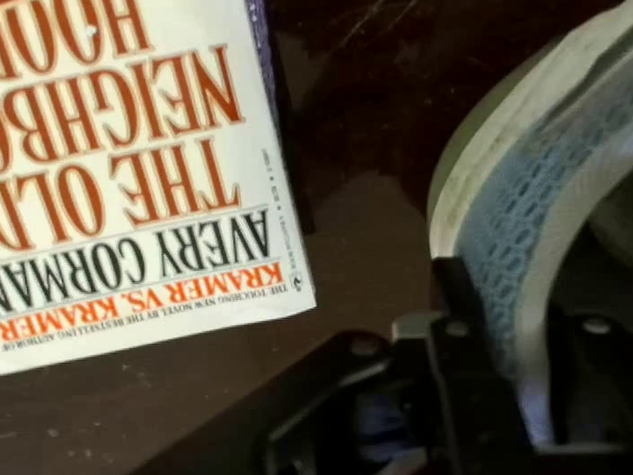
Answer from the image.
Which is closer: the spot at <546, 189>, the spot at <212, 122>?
the spot at <546, 189>
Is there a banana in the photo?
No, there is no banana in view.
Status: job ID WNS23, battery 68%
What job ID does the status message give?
WNS23
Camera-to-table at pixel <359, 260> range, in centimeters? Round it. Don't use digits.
twenty-six centimetres
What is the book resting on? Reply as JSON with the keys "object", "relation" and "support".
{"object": "book", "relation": "on", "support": "dark brown surface"}
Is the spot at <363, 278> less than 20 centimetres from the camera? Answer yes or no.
no
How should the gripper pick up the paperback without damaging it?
Grip it gently without bending the cover.
